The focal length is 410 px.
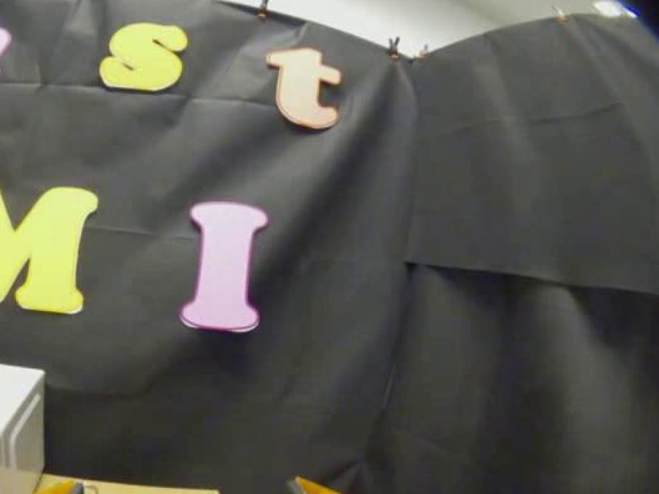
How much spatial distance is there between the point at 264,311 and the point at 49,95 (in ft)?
2.475

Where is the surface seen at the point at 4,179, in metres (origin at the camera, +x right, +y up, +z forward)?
(-0.649, 0.210, 0.628)

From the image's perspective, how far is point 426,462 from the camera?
2.591 feet

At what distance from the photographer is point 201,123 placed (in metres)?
0.833

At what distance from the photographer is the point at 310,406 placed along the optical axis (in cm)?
87.9

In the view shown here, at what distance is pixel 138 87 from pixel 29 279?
1.826 feet

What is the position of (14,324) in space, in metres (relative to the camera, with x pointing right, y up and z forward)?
(-0.631, -0.155, 0.605)

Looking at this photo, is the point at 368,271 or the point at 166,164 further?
the point at 368,271

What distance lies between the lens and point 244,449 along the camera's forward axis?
80.0 centimetres

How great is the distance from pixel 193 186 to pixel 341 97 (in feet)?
1.599

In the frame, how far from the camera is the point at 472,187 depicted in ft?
2.961

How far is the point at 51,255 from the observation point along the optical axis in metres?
0.665

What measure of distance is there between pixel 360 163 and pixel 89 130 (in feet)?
2.090

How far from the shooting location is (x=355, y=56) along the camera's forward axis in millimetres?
1042

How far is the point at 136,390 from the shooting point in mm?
701

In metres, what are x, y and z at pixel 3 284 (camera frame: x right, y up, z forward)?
(-0.653, -0.055, 0.607)

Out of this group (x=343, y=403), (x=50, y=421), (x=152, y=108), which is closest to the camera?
(x=50, y=421)

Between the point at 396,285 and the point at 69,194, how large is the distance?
0.798m

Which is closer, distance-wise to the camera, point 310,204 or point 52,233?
point 52,233

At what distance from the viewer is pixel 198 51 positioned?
2.808 feet

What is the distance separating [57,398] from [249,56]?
104.2cm

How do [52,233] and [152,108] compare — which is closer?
[52,233]

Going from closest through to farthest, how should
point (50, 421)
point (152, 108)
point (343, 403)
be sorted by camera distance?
point (50, 421) → point (152, 108) → point (343, 403)
